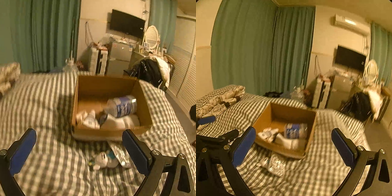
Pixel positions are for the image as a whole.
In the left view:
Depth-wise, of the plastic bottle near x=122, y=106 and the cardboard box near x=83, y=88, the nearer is the plastic bottle.
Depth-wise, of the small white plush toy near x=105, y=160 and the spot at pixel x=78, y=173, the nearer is the spot at pixel x=78, y=173.
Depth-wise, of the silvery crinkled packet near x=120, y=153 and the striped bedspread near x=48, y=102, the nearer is the silvery crinkled packet.
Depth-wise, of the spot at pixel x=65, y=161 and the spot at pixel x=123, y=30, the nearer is the spot at pixel x=65, y=161.
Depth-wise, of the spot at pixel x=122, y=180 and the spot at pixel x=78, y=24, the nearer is the spot at pixel x=122, y=180.
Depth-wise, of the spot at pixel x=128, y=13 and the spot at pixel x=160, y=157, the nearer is the spot at pixel x=160, y=157.
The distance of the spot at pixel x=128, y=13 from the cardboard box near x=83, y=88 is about 83.7 inches.
